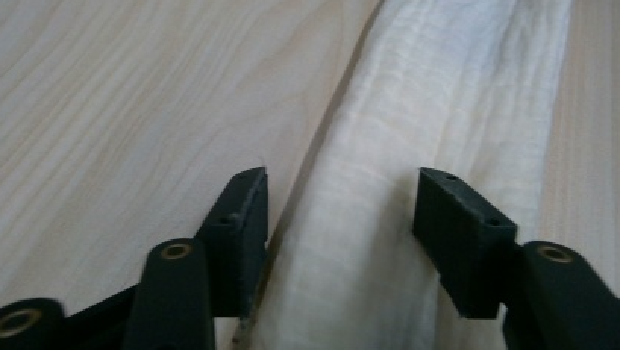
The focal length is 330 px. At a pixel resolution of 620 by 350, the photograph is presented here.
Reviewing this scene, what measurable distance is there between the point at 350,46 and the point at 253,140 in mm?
61

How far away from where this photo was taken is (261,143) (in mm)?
121

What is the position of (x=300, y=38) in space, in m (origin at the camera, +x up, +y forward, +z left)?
(0.059, 0.141, 0.004)

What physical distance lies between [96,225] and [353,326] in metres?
0.087

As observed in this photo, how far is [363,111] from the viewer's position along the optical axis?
12.6 cm

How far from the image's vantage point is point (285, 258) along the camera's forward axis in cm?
9.1

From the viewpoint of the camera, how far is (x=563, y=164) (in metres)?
0.129

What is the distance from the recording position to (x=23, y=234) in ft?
0.338

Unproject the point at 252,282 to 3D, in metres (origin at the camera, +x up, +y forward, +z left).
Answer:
(-0.025, 0.077, 0.013)

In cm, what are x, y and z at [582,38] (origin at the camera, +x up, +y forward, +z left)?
(6.7, 15.7, -13.3)

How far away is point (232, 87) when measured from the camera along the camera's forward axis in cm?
12.9

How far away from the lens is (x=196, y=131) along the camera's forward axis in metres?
0.121

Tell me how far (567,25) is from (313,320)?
0.180m

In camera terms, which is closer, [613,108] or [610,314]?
[610,314]

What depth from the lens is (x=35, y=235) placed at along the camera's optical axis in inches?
4.06

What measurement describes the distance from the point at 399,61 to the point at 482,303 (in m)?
0.100

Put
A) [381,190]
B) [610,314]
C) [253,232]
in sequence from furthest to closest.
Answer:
[381,190]
[253,232]
[610,314]

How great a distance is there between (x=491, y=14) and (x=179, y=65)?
0.146 meters

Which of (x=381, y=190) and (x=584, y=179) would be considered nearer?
(x=381, y=190)

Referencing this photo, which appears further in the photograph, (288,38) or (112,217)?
(288,38)

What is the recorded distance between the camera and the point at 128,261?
0.103 metres

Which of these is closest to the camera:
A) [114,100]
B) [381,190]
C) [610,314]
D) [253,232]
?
[610,314]

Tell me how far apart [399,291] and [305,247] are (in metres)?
0.028
